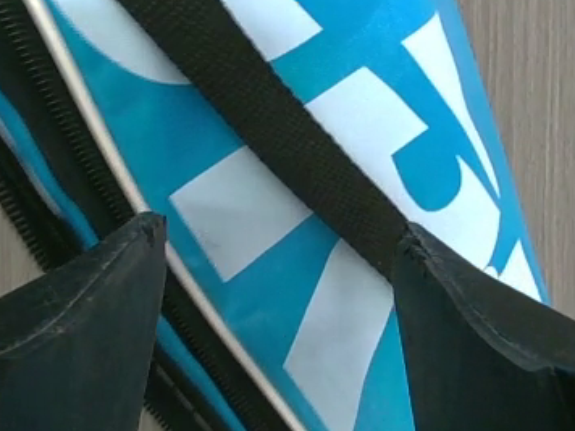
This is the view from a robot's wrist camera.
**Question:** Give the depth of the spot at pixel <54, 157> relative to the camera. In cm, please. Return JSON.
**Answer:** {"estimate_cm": 14.1}

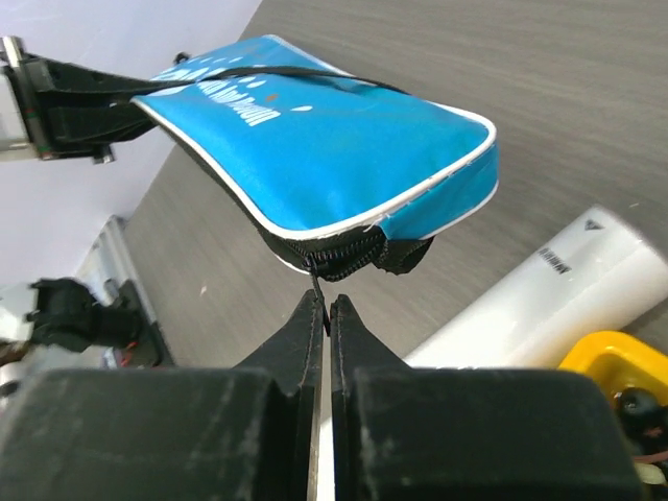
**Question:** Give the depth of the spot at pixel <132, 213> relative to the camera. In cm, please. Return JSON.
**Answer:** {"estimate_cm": 82.6}

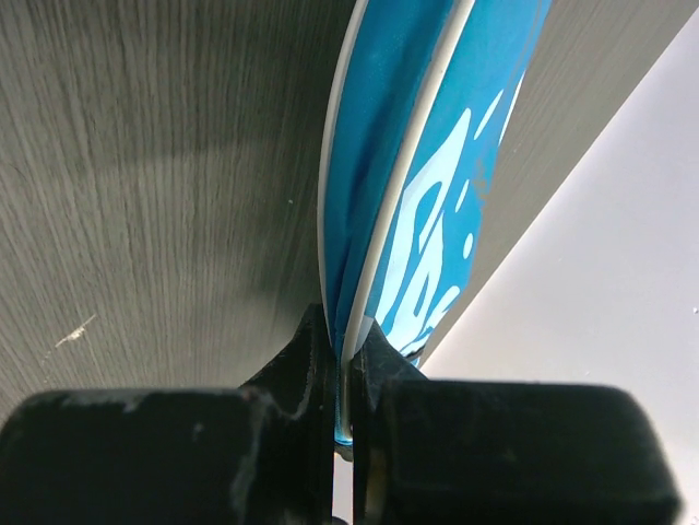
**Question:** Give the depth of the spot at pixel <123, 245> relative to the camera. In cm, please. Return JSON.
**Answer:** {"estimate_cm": 18.6}

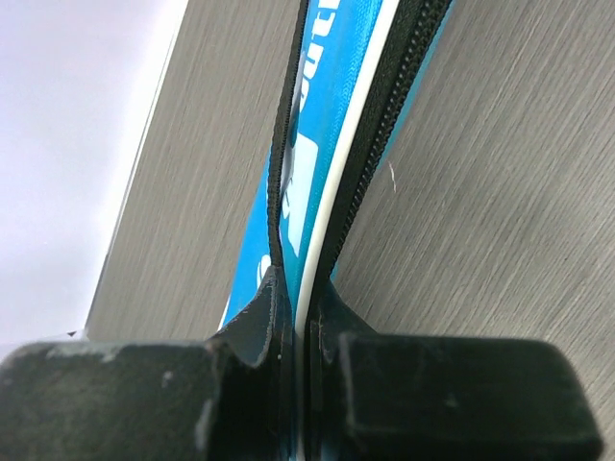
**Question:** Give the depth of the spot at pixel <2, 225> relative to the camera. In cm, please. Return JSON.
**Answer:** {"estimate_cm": 44.1}

